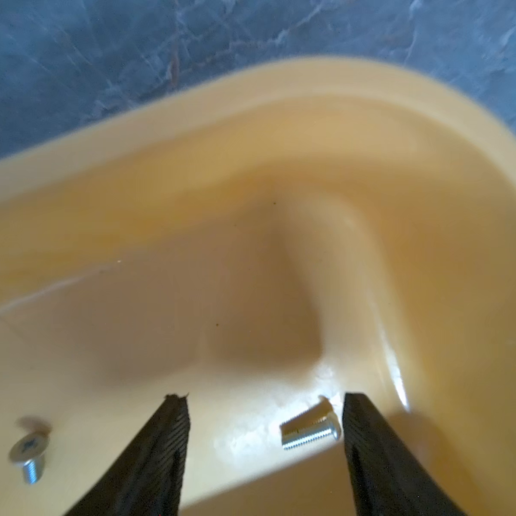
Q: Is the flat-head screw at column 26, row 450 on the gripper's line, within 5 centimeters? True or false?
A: False
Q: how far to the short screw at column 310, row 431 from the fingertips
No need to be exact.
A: Roughly 4 centimeters
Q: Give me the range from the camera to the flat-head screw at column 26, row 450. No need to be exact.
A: Roughly 11 centimeters
